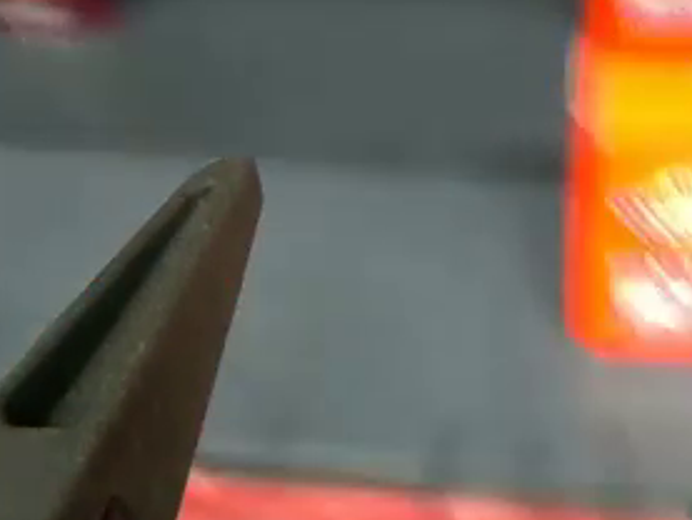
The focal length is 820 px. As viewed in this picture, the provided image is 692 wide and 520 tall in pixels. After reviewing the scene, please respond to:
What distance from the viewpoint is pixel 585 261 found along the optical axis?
25.5 cm

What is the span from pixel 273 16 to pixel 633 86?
0.939ft

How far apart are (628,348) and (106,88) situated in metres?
0.292

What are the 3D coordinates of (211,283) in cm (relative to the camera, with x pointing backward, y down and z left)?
(-10.9, 0.3, 1.6)

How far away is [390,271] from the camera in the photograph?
1.070 ft

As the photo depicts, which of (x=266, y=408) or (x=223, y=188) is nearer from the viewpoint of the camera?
(x=223, y=188)

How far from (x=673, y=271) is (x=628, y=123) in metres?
0.062

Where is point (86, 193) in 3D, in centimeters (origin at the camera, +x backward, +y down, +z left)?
(-38.4, -3.0, 10.9)

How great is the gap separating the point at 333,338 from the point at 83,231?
125 millimetres

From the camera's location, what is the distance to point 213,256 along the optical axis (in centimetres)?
10.9

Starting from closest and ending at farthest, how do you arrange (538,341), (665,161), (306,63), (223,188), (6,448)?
1. (6,448)
2. (223,188)
3. (665,161)
4. (538,341)
5. (306,63)

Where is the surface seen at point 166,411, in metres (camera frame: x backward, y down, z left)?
(-0.096, 0.016, 0.019)

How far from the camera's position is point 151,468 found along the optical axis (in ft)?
0.306

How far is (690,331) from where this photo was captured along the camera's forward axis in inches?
10.48

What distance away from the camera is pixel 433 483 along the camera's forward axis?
0.266 m

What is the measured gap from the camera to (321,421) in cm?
28.8

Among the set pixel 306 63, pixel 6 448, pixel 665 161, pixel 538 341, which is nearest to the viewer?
pixel 6 448

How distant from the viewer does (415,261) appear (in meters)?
0.328

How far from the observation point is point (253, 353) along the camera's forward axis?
31.2 cm

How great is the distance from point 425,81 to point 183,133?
11.7cm

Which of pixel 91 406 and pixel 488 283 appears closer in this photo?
pixel 91 406

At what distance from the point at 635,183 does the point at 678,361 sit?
8.5 cm

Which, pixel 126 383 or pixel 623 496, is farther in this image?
pixel 623 496
